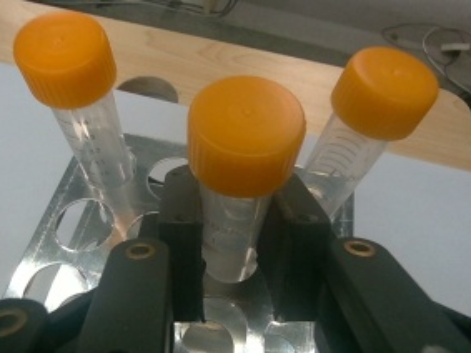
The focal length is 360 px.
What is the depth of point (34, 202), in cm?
20.2
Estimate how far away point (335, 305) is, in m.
0.073
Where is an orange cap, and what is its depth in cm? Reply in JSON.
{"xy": [245, 112], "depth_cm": 5.6}
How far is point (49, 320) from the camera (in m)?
0.062
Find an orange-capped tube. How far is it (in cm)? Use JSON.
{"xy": [385, 92], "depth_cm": 7.8}
